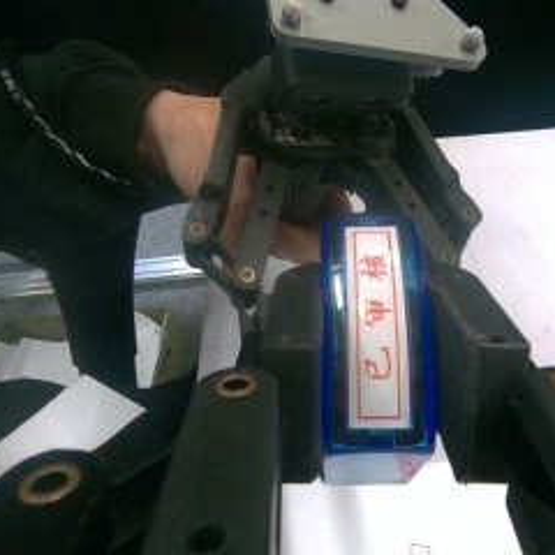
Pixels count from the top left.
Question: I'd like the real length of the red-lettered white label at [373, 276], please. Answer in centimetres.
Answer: It measures roughly 3.6cm.

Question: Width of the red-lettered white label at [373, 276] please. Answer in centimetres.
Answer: Around 1.0cm, I'd say.

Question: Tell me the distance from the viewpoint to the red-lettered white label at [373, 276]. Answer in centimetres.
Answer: 9.1cm, roughly.

